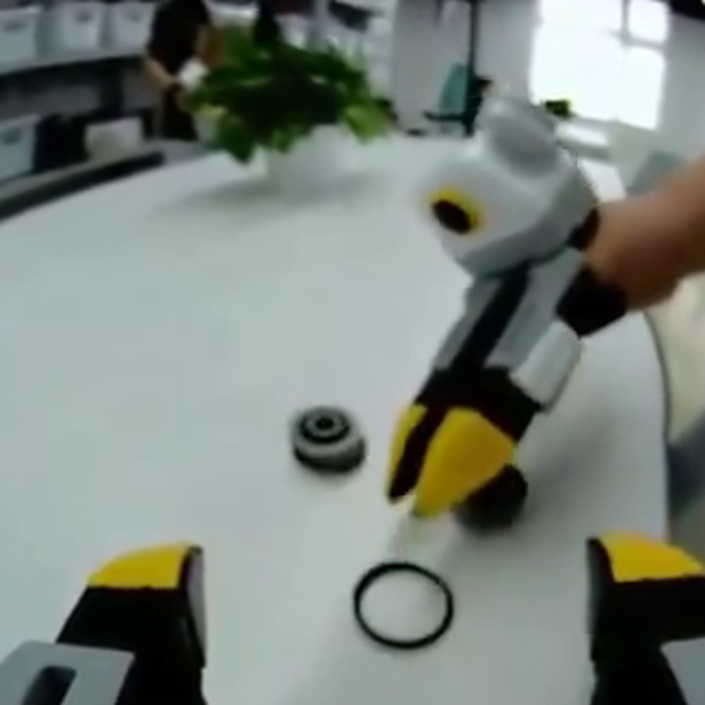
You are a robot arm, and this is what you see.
Width-wise, the dark round wheel @ 329,442 comes in at 0.04 m.
From the lens, the dark round wheel @ 329,442 is about 0.24 m away.
